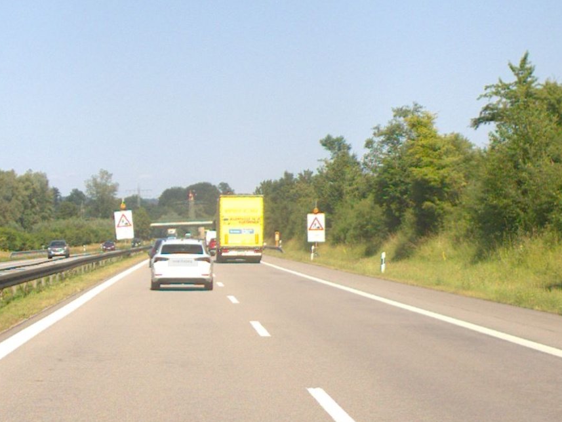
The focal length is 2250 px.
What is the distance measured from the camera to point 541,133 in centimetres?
7943

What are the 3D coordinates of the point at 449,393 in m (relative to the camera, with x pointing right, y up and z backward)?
(1.60, -1.72, -21.43)

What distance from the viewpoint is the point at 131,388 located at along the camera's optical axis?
2177cm

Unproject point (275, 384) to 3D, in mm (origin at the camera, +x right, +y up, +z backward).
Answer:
(-53, -1720, -22353)

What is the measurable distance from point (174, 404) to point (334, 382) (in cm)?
341

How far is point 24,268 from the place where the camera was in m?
51.0

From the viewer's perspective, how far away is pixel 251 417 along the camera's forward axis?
60.4 feet

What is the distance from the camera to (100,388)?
21.7m

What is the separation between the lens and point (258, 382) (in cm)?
2321

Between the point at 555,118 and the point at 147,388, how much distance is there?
192 feet

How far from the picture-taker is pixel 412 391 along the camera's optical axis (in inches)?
856

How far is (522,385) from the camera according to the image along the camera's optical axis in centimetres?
2282

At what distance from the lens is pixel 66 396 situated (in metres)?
20.7

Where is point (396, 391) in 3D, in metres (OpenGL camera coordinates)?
(1.12, -1.73, -21.69)
